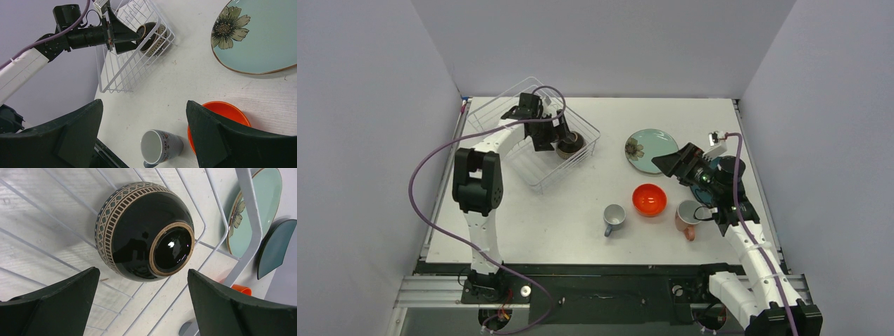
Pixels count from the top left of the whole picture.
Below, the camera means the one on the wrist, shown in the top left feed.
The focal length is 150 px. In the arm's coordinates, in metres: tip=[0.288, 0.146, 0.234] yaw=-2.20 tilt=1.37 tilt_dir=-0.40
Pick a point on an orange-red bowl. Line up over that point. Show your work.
Orange-red bowl: pixel (224, 112)
Spot straight below the gripper: (234, 123)
Offset right in the picture ≈ -0.001 m
Offset up in the picture ≈ 0.018 m
Picture right, in the arm's axes = (cos(yaw), sin(yaw)) = (cos(-2.20), sin(-2.20)) = (-0.589, -0.808)
Picture up, in the arm's axes = (-sin(yaw), cos(yaw)) = (0.808, -0.589)
Move = offset right × picture right + offset up × picture up = -0.001 × (-0.589, -0.808) + 0.018 × (0.808, -0.589) = (0.015, -0.010) m
Goal = tip + move = (0.288, 0.146) + (0.015, -0.010) = (0.303, 0.136) m
Length of the move = √(0.015² + (-0.010)²) = 0.018 m
Lined up before moving (within 0.02 m)? 0.018 < 0.02, so yes
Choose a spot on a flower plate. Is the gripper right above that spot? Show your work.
Flower plate: pixel (259, 38)
Spot straight below the gripper: (234, 123)
Offset right in the picture ≈ 0.080 m
Offset up in the picture ≈ 0.151 m
Picture right, in the arm's axes = (cos(yaw), sin(yaw)) = (cos(-2.20), sin(-2.20)) = (-0.589, -0.808)
Picture up, in the arm's axes = (-sin(yaw), cos(yaw)) = (0.808, -0.589)
Move = offset right × picture right + offset up × picture up = 0.080 × (-0.589, -0.808) + 0.151 × (0.808, -0.589) = (0.075, -0.154) m
Goal = tip + move = (0.288, 0.146) + (0.075, -0.154) = (0.363, -0.008) m
Length of the move = √(0.075² + (-0.154)²) = 0.171 m
Lined up (within 0.02 m)? 0.171 ≥ 0.02, so no
